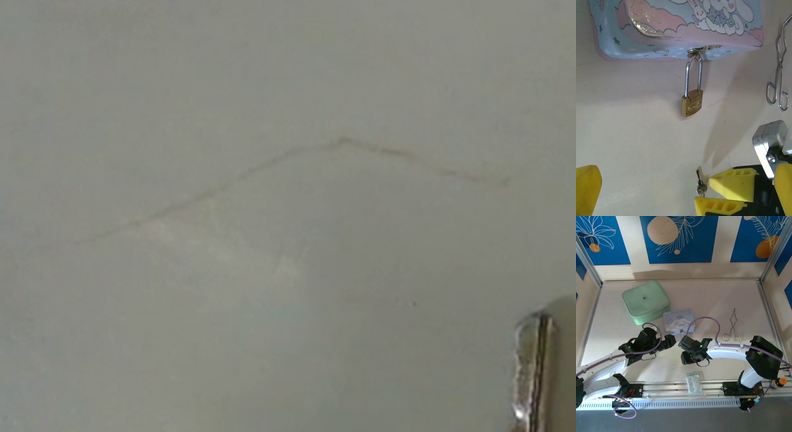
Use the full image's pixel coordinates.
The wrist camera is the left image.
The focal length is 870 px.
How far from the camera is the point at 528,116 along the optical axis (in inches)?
3.59

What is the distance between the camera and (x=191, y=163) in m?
0.107

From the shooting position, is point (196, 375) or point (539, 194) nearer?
point (539, 194)

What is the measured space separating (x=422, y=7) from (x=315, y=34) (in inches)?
0.49

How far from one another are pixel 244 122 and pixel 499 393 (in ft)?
0.142

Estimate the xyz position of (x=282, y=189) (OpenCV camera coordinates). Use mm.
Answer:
(0, -3, 104)

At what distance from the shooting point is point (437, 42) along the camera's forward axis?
9.3cm

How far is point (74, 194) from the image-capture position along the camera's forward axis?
11.4 centimetres

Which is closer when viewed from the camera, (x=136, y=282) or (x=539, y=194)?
(x=539, y=194)

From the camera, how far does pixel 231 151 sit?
10.5 centimetres

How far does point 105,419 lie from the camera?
121mm

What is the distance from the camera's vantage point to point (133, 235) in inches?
4.43

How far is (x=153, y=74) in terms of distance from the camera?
106mm

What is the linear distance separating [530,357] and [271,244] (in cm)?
3.3

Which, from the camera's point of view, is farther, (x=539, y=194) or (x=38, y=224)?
(x=38, y=224)

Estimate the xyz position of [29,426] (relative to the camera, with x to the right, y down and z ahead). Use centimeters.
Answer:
(-3.5, 2.9, 12.6)

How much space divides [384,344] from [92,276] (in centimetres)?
3.9

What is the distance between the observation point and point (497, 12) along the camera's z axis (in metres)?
0.090

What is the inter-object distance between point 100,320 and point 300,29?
0.154ft

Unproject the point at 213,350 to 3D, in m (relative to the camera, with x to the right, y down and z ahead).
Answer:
(-0.009, 0.017, 0.112)

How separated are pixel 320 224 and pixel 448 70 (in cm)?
2.4
